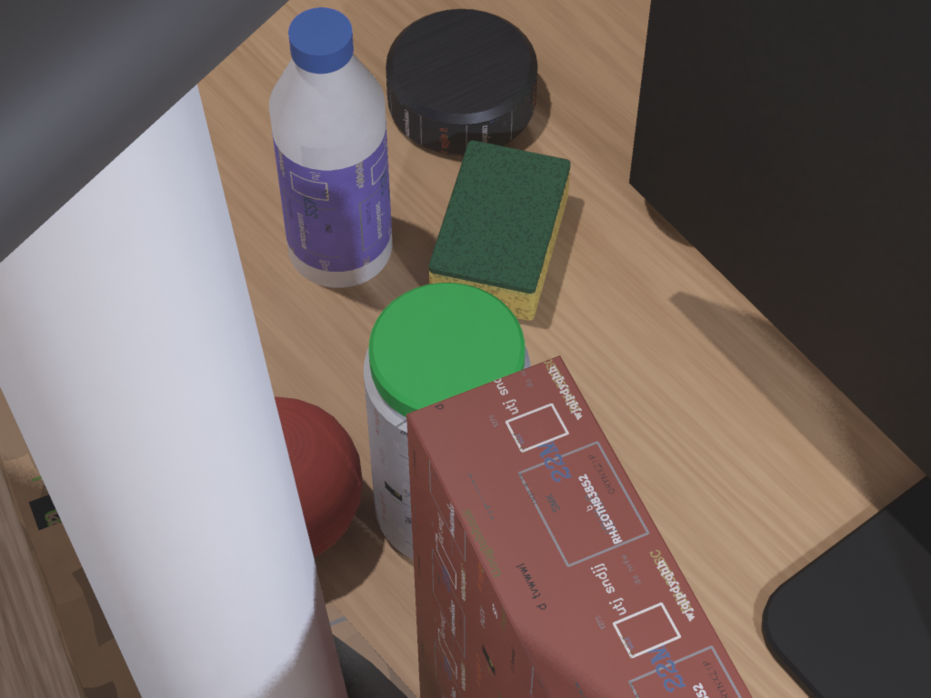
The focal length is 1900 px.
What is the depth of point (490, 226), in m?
1.003
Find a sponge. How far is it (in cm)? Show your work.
Location: (502, 224)
Opposite edges: (446, 211), (555, 242)
Span in the image = √((555 - 446)² + (242 - 211)²) = 113 px
Physical span ≈ 6.0 cm
Distance = focal length × physical span / span in the image = 1900 × 6.0 / 113 = 100.9 cm
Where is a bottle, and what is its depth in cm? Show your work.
Location: (331, 154)
Opposite edges: (275, 154), (386, 140)
Span in the image = √((386 - 275)² + (154 - 140)²) = 112 px
Physical span ≈ 5.5 cm
Distance = focal length × physical span / span in the image = 1900 × 5.5 / 112 = 93.3 cm
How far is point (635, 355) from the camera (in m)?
0.998
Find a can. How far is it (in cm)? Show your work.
Location: (461, 80)
Opposite edges: (387, 78), (536, 85)
Span in the image = √((536 - 387)² + (85 - 78)²) = 149 px
Physical span ≈ 8.3 cm
Distance = focal length × physical span / span in the image = 1900 × 8.3 / 149 = 105.8 cm
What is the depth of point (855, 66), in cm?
73.9
